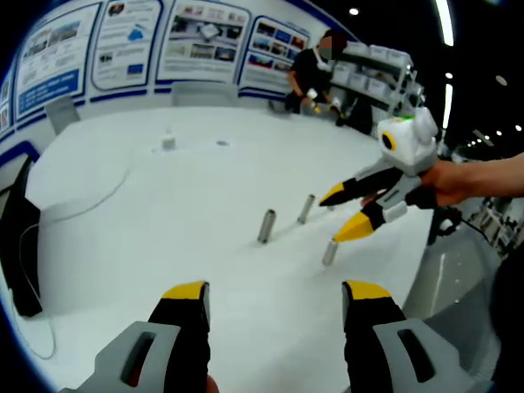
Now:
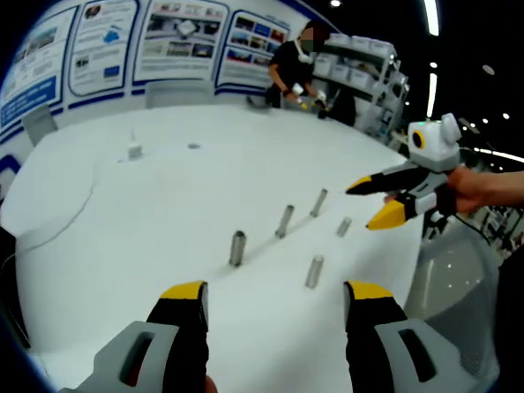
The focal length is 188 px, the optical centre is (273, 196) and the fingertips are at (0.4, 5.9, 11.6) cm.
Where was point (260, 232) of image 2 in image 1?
[286, 216]
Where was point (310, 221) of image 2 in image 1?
[327, 212]
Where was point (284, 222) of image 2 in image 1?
[305, 210]
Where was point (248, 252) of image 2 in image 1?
[274, 231]
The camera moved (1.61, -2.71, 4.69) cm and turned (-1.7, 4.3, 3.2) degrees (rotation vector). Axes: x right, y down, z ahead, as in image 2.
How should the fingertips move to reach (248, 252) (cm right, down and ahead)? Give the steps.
Match in image 1: (274, 231)
Lens distortion: small
Without the rotation = (274, 231) rotated by (1.7, -4.3, -3.2) degrees = (262, 226)
Shift in y = 226 − 252 = -26 px
Pixels from centre = 226 − 196 = 30 px
Depth = (focal length × move down − pixels from centre × move ahead) / shift = (188 × (-2.71) − 30 × 4.69) / (-26) = (-509.48 − 140.7) / (-26) = -650.18 / (-26) = 25.0 cm
Right of the camera ≈ -3.4 cm
Down from the camera ≈ 7.7 cm
Offset = (right, down, depth) − fingertips = (-3.4, 7.7, 25.0) − (0.4, 5.9, 11.6) = (-3.8, 1.8, 13.4) cm
Would closing now pinch that exact spot? no
